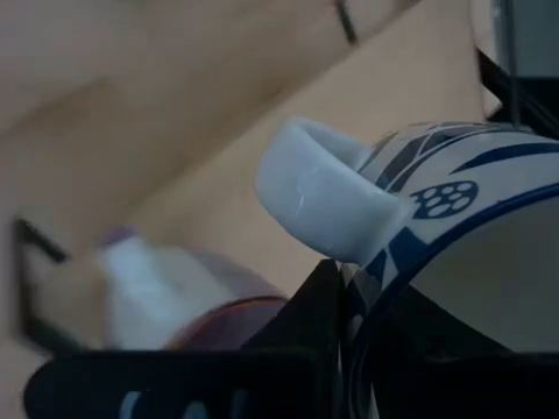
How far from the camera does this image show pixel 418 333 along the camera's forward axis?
0.203 ft

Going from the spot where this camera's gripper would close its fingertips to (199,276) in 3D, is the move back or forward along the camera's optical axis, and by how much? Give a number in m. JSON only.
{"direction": "forward", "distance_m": 0.062}

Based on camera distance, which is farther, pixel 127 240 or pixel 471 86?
pixel 471 86

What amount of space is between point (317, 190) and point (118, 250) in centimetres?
10.4

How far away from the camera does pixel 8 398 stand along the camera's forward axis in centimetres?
36.0

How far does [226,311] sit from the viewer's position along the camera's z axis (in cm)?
15.4

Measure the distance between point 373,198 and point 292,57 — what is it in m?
0.379

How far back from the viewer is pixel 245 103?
403 millimetres

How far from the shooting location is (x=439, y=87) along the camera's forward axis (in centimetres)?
34.8

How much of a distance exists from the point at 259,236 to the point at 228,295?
0.115 metres

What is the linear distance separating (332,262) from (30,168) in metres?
0.308

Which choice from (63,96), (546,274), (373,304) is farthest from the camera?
(63,96)

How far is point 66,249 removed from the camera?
13.82 inches

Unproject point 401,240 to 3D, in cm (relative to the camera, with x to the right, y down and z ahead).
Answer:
(2.3, 0.6, 7.0)

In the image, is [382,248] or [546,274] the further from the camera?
[546,274]

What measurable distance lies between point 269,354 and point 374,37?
0.985ft

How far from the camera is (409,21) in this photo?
11.88 inches

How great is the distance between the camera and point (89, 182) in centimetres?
34.5

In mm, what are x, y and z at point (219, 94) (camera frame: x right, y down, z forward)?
(-59, -115, 385)

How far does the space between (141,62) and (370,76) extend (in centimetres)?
19.8

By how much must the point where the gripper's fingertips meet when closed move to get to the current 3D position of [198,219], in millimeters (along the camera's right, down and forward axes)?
(-73, -14, 143)

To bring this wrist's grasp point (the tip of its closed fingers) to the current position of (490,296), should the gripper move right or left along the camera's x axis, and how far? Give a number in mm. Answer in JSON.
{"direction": "right", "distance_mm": 41}

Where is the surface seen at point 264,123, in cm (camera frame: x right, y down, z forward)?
(-0.9, -5.8, 25.7)

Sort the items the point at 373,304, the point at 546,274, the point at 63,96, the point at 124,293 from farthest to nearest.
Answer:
the point at 63,96, the point at 124,293, the point at 546,274, the point at 373,304

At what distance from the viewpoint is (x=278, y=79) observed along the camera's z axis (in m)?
0.417

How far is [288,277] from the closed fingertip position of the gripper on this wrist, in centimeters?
20.5
